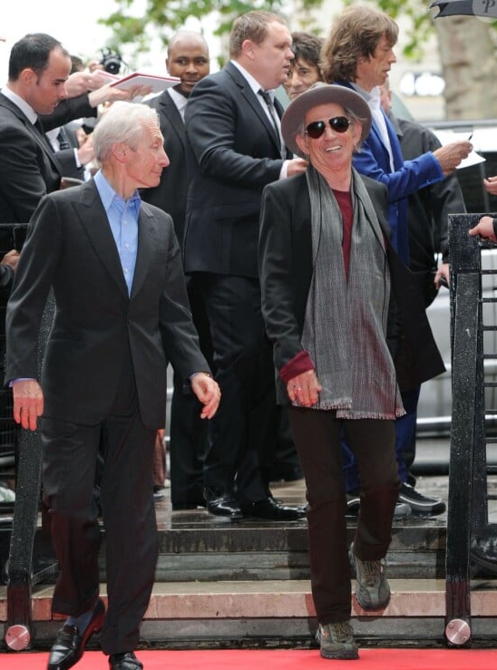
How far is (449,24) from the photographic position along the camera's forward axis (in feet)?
146

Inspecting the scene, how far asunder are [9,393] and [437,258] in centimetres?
580

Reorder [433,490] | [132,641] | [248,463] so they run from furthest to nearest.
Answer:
[433,490] > [248,463] > [132,641]

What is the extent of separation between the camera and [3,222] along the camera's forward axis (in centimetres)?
1449

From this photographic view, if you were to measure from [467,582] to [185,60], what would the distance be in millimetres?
5497

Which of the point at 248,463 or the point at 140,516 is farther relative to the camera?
the point at 248,463

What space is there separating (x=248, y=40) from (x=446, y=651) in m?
4.03

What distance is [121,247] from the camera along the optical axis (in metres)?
11.4

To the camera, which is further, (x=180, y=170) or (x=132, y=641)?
(x=180, y=170)

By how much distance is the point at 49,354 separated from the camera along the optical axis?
11328 mm

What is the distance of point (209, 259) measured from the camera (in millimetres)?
14743

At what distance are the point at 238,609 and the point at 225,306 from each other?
2502 mm

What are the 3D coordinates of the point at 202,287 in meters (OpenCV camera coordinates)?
(-0.23, -0.23, 15.06)

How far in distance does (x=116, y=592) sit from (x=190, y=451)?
4720mm

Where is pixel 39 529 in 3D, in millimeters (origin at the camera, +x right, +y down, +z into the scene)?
(-965, 900, 14021)

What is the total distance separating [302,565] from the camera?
1351 centimetres

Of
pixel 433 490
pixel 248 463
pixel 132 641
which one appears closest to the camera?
pixel 132 641

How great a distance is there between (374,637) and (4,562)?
198cm

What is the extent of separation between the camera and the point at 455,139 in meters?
14.2

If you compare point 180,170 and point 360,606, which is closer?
point 360,606

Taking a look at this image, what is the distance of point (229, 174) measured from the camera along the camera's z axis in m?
14.4

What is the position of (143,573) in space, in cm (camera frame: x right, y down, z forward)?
(-39, 88, 1122)

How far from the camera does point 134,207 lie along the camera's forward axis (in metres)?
11.6
